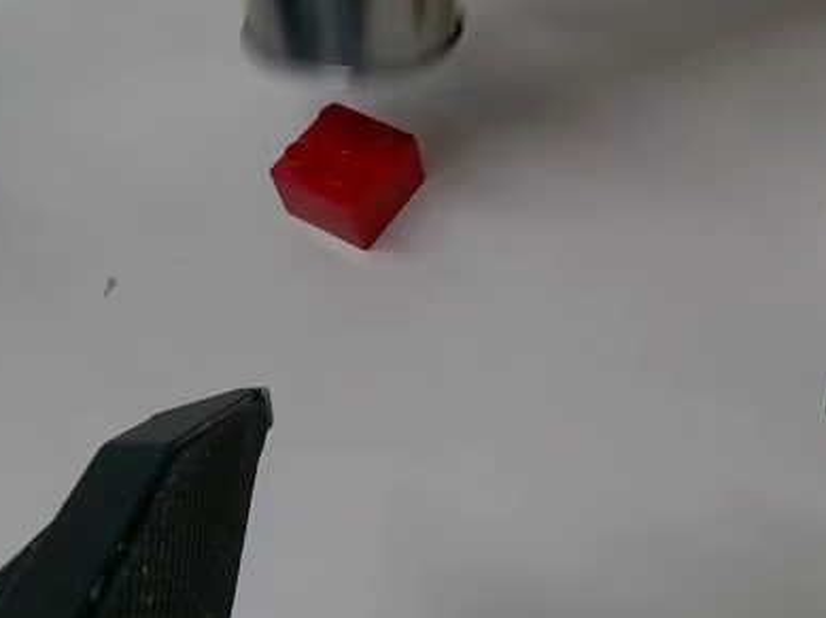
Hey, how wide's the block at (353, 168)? approximately 3.5 centimeters
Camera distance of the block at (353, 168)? approximately 24.0 centimeters
